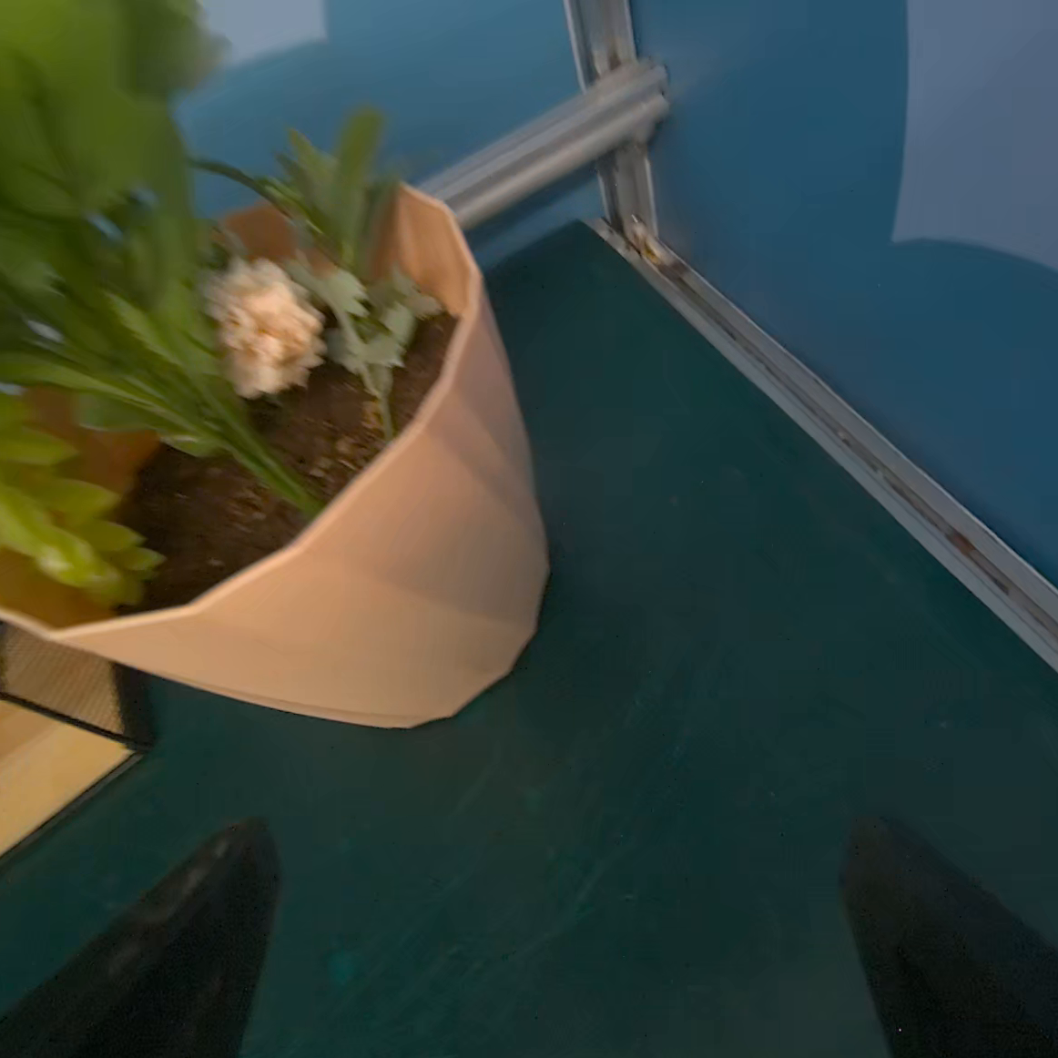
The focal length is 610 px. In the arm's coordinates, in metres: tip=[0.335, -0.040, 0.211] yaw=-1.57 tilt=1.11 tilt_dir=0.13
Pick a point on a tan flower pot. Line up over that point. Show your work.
Tan flower pot: at (384, 616)
Spot straight below the gripper: (669, 960)
Offset right in the image ≈ -0.078 m
Offset up in the image ≈ 0.088 m
Image right, in the arm's axes = (cos(yaw), sin(yaw)) = (cos(-1.57), sin(-1.57)) = (0.001, -1.000)
Image up, in the arm's axes = (-sin(yaw), cos(yaw)) = (1.000, 0.001)
Move = offset right * image right + offset up * image up = -0.078 * (0.001, -1.000) + 0.088 * (1.000, 0.001) = (0.088, 0.078) m
Goal = tip + move = (0.335, -0.040) + (0.088, 0.078) = (0.423, 0.038) m
Distance to move = sqrt(0.088^2 + 0.078^2) = 0.118 m
Lined up before moving (within 0.02 m)? 0.118 >= 0.02, so no
